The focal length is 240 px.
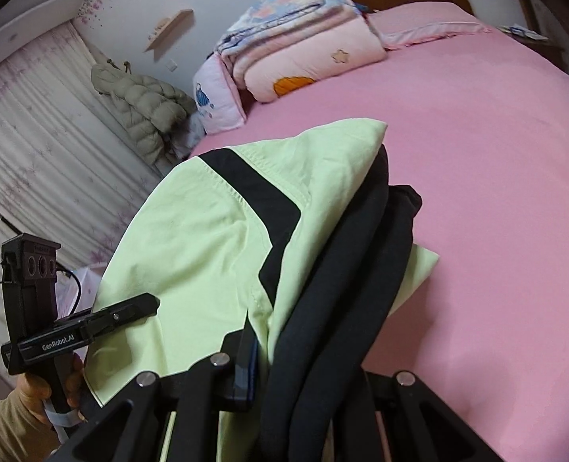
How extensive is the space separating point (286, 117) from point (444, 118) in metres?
0.54

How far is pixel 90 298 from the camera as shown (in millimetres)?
793

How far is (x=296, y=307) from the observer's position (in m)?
0.07

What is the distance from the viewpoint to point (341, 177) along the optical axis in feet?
0.29

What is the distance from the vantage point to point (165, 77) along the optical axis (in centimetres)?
161.3

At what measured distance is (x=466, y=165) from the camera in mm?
312

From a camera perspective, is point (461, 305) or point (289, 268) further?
point (461, 305)

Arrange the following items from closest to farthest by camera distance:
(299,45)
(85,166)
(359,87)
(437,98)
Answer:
(437,98) → (359,87) → (299,45) → (85,166)

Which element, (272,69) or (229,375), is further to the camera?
(272,69)

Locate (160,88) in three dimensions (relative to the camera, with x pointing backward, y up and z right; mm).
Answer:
(-1364, 1049, -867)

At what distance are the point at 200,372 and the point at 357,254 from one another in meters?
0.07

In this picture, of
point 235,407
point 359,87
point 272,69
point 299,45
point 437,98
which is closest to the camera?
point 235,407

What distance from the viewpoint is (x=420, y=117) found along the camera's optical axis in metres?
0.44

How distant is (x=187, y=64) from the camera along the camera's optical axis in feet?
4.93

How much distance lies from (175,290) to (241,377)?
13.7 cm

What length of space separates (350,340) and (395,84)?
0.78 m

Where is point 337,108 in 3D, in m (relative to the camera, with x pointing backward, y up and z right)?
(-0.651, 0.367, 0.159)

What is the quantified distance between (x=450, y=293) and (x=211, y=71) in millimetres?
1171

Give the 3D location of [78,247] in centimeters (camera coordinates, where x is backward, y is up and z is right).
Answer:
(-120.3, -8.1, -138.8)

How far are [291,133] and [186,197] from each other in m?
0.56

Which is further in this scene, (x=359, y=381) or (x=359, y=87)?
(x=359, y=87)

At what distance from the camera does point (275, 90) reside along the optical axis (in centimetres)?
95.7

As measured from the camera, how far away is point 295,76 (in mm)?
885
